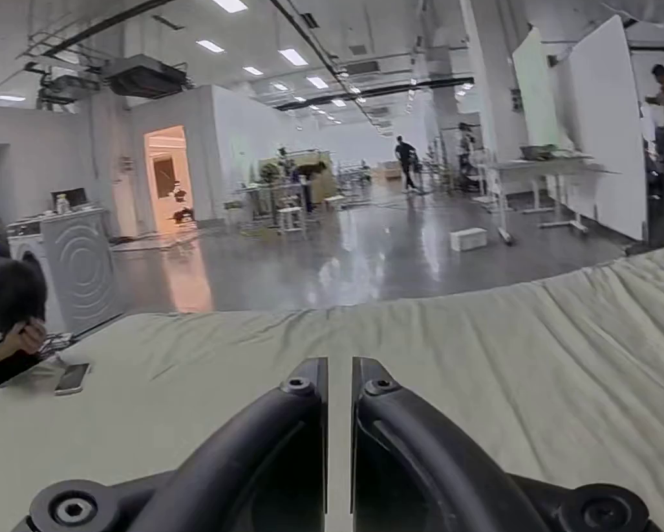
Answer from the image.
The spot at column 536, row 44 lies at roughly 307 centimetres from the camera.
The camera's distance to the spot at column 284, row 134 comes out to 755 centimetres.
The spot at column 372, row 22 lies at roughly 691 centimetres from the camera.
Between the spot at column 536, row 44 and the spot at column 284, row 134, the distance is 558 centimetres.
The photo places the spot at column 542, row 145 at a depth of 352 centimetres.
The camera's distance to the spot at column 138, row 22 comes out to 549 centimetres.
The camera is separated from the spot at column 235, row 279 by 355 centimetres.
